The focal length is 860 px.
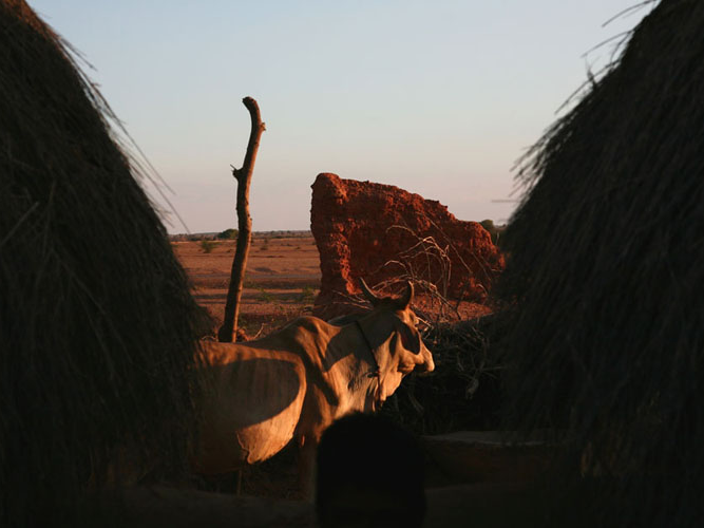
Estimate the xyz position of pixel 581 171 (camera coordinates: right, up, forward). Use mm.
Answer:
(1132, 456, 4290)

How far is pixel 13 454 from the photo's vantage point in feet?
11.4

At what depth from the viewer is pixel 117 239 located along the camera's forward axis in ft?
13.4

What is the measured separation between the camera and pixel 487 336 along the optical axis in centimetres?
863

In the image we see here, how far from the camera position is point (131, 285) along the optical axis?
404 centimetres

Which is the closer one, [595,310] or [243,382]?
[595,310]

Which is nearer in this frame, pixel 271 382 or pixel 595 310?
pixel 595 310

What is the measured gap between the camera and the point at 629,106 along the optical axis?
13.3 ft

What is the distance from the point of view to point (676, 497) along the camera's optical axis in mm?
3285

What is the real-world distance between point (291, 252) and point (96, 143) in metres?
52.4

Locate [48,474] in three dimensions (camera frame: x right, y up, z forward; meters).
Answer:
(-1.26, -0.88, 3.58)

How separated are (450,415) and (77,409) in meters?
5.33

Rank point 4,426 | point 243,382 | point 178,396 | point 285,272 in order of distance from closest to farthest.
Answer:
point 4,426, point 178,396, point 243,382, point 285,272

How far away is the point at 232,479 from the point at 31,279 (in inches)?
141

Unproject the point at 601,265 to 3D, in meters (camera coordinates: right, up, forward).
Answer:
(1.06, -0.01, 3.69)

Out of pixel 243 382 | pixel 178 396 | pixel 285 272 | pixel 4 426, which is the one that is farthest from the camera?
pixel 285 272

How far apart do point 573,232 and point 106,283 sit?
2183 mm

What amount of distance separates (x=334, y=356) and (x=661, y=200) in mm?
3256

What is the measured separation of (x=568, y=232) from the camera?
3.99 m

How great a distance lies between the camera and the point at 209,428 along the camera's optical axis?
5406mm

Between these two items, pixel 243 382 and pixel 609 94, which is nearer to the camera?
pixel 609 94

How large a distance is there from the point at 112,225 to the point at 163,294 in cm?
57

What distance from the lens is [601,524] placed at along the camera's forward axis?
3522mm
